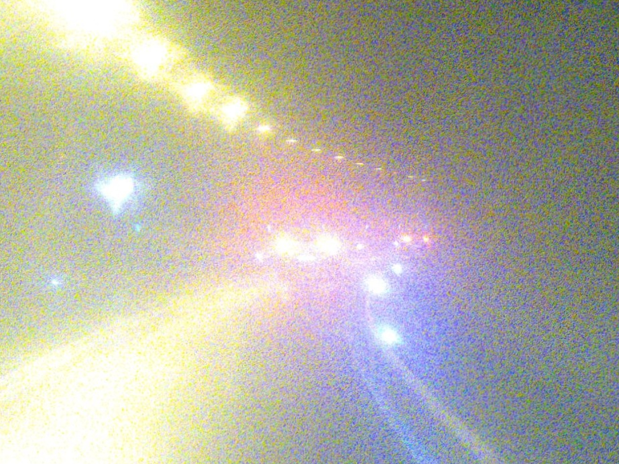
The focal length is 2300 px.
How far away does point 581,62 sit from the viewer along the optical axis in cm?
2198

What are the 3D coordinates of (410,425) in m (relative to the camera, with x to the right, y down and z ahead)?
(0.80, 1.52, 18.23)

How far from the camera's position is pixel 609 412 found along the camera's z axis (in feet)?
57.8

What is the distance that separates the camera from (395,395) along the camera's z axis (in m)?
21.1

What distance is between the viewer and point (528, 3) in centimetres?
2481

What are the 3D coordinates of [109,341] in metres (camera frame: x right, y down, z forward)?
(-2.56, 1.40, 29.41)

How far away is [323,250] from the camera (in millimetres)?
67846

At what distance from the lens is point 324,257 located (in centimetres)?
6772

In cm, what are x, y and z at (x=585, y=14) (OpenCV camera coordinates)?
(249, -196, 2101)

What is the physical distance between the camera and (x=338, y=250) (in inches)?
2669

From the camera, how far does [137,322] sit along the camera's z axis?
3587 centimetres

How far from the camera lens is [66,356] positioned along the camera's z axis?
26.2 metres
